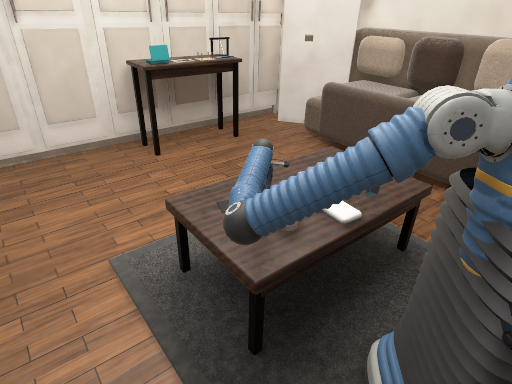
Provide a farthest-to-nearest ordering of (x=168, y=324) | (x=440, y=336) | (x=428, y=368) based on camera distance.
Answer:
(x=168, y=324) → (x=428, y=368) → (x=440, y=336)

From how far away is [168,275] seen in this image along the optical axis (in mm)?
1750

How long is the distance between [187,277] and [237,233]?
1009mm

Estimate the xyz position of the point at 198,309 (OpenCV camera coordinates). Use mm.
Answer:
(-266, 543, 1561)

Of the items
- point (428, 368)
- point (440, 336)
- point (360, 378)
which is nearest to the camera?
point (440, 336)

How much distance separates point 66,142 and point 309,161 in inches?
89.99

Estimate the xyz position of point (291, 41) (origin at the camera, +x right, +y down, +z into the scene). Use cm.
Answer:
(39.2, -166.0, 372.6)

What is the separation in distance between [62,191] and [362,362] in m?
2.32

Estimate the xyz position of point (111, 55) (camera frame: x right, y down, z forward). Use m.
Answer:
(-1.273, -1.203, 2.976)

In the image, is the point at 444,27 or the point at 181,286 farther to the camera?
the point at 444,27

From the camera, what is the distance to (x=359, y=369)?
132.1 cm

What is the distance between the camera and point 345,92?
3.13 meters

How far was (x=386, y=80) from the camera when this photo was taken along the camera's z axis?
3.44 metres

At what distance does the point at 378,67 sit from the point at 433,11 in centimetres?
72.7

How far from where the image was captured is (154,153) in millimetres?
3211

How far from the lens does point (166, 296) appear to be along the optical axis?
5.332ft

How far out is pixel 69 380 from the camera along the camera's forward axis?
1278 mm

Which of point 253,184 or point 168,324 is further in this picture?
point 168,324

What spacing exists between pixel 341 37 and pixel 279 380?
11.168ft

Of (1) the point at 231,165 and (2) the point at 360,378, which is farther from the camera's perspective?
(1) the point at 231,165

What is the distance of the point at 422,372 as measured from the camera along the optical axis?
95.1 cm

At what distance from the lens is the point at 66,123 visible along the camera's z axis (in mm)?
2980

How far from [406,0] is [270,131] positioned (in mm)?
1916
